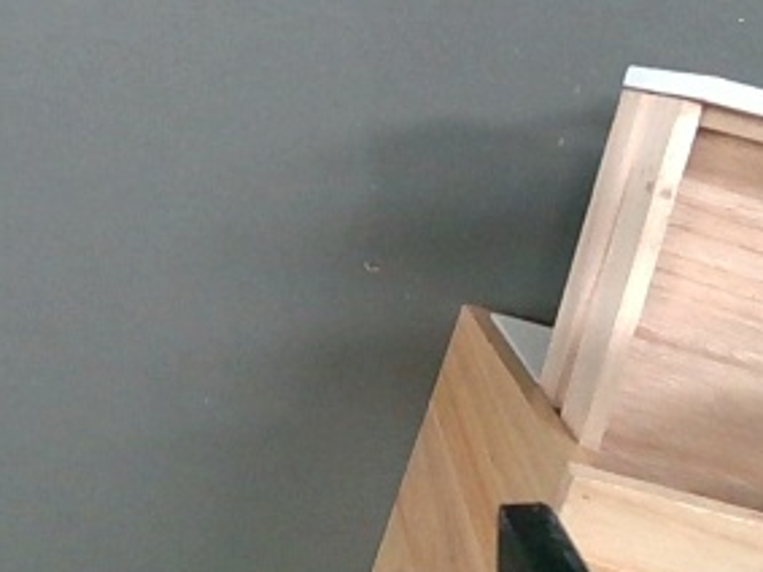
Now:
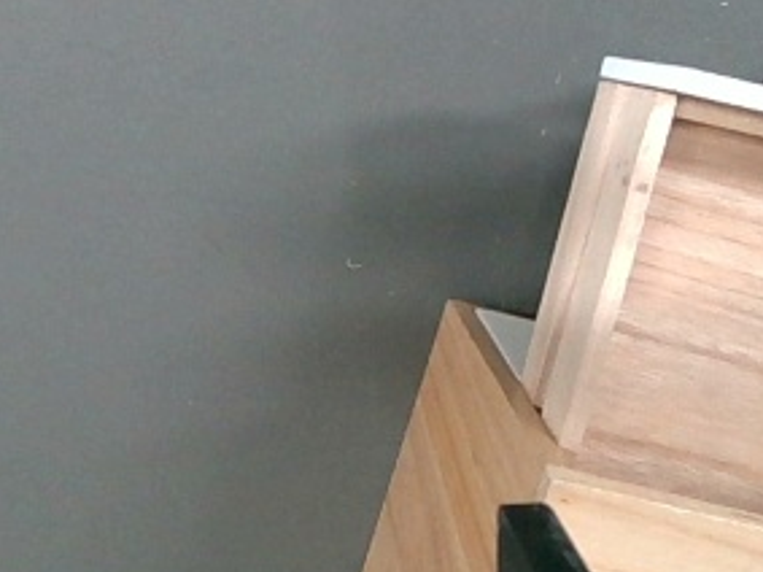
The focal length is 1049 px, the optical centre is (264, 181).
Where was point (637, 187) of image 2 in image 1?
[661, 193]
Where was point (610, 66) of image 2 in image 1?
[634, 75]
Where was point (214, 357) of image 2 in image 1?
[231, 356]
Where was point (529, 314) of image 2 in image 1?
[546, 320]
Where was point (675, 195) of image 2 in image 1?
[695, 204]
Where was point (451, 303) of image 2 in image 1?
[466, 308]
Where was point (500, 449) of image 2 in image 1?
[518, 448]
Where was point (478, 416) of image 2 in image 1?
[496, 417]
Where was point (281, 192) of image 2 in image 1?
[302, 194]
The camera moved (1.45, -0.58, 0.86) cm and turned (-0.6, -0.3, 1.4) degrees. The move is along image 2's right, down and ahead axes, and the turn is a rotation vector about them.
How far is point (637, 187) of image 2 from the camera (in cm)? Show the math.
In image 1: (661, 193)
Lens distortion: small
With the camera's turn undone = (661, 193) rotated by (0.6, 0.3, -1.4) degrees = (667, 172)
Shift in x = 667 - 637 = 30 px
Pixels from centre = 667 - 264 = 403 px
Depth = (focal length * move right - pixels from centre * move ahead) / shift = (1049 * 1.45 - 403 * 0.86) / 30 = (1521.05 - 346.58) / 30 = 1174.47 / 30 = 39.1 cm
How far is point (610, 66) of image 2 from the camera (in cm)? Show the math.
In image 1: (634, 75)
Lens distortion: small
With the camera's turn undone = (634, 75) rotated by (0.6, 0.3, -1.4) degrees = (638, 55)
Shift in x = 638 - 610 = 28 px
Pixels from centre = 638 - 264 = 374 px
Depth = (focal length * move right - pixels from centre * move ahead) / shift = (1049 * 1.45 - 374 * 0.86) / 28 = (1521.05 - 321.64) / 28 = 1199.41 / 28 = 42.8 cm
